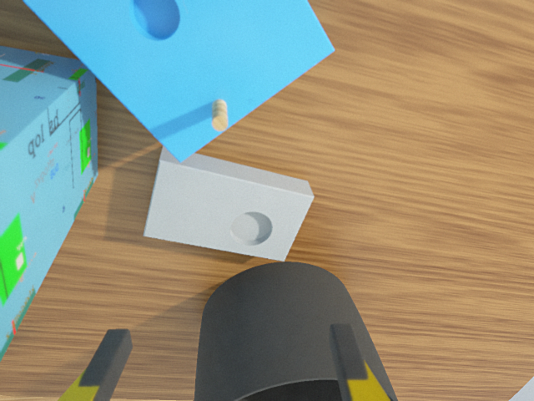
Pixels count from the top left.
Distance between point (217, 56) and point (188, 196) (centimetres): 6 cm
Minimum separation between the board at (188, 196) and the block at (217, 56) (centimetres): 1 cm
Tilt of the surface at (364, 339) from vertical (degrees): 2°
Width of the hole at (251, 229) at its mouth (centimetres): 2 cm
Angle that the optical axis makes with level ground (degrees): 56°
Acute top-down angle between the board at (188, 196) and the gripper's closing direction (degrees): 20°
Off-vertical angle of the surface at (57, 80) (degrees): 0°
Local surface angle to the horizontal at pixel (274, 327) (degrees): 89°
